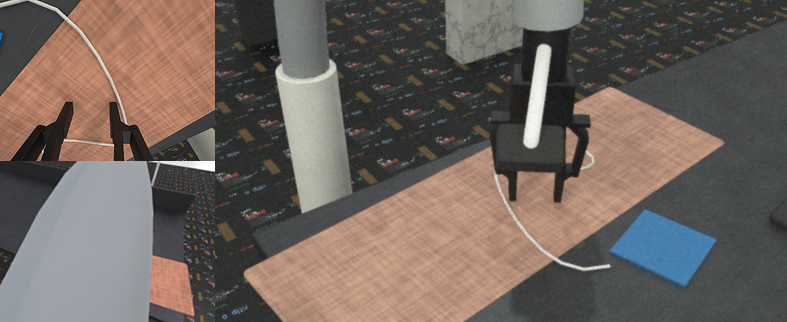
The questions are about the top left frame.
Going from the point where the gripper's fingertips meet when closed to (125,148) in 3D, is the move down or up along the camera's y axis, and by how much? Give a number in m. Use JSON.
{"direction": "down", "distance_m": 0.074}

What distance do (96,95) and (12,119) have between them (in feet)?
0.390

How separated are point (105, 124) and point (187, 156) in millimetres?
1704

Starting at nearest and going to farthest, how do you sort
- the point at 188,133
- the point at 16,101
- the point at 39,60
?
the point at 39,60, the point at 16,101, the point at 188,133

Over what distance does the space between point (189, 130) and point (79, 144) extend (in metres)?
0.163

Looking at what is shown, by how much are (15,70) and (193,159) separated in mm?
1882

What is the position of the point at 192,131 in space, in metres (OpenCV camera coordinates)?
(0.124, 0.075, 0.210)

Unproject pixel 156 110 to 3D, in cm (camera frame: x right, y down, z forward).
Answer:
(6.5, 4.0, 18.9)

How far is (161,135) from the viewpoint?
211mm

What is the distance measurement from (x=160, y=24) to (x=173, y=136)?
0.166 metres

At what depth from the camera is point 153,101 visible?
18.1 centimetres

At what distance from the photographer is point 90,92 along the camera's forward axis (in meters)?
0.173

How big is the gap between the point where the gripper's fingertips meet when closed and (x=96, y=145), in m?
0.077

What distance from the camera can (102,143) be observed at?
0.701 feet

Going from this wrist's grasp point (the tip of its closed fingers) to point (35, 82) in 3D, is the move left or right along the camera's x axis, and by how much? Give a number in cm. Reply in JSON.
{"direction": "left", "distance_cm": 6.3}

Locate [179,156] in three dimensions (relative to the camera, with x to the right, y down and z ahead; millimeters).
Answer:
(745, 793, 1486)

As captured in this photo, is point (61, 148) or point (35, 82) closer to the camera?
point (35, 82)

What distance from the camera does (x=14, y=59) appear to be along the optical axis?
15.2cm

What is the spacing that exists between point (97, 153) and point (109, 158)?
0.074ft

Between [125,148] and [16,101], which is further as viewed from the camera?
[125,148]

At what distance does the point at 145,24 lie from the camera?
0.137 meters

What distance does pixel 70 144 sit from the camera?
0.217 m

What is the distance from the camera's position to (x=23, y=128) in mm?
199

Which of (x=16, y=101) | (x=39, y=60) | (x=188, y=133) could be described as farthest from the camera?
(x=188, y=133)

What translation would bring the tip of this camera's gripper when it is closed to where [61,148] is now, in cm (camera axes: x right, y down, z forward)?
(-5.0, 7.2, 4.2)

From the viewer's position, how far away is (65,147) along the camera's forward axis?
0.220 m

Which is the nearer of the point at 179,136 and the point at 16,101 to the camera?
the point at 16,101
